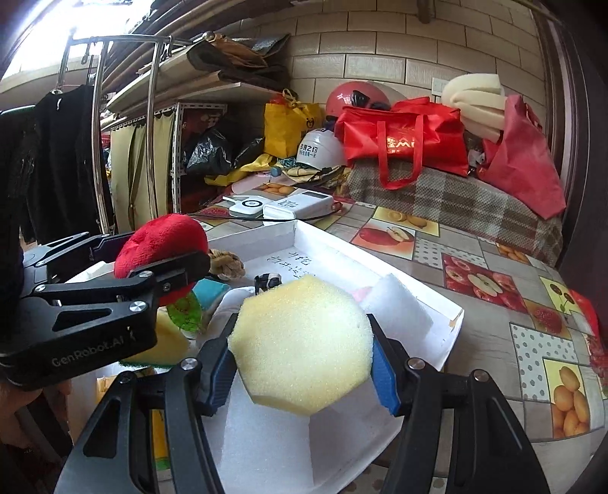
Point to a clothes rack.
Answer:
(95, 133)

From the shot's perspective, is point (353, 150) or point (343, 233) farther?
point (353, 150)

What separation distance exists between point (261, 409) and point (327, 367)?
7.9 centimetres

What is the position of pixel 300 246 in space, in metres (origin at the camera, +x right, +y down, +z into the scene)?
(-0.001, -0.015, 0.323)

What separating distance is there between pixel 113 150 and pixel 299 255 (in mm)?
1731

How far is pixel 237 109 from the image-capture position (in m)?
1.002

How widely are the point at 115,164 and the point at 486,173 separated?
1992mm

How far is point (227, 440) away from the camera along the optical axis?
0.356 feet

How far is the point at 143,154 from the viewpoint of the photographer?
3.256 feet

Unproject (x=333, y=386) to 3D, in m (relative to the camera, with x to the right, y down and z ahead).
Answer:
(0.013, 0.053, 0.086)

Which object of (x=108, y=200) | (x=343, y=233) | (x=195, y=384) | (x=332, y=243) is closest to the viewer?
(x=195, y=384)

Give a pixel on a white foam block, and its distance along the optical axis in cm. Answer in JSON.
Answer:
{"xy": [398, 304], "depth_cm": 13.7}

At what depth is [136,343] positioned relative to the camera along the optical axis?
0.225 ft

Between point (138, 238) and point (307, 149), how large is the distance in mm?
782

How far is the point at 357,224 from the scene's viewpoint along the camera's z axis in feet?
1.466

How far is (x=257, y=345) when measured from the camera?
3.66 inches

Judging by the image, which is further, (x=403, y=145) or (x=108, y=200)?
(x=108, y=200)

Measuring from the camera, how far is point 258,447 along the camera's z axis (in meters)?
0.107

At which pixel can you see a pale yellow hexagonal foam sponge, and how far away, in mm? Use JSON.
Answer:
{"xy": [300, 342], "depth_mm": 93}

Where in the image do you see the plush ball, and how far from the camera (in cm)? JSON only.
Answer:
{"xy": [159, 239], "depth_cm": 11.7}

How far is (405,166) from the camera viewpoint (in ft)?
1.841
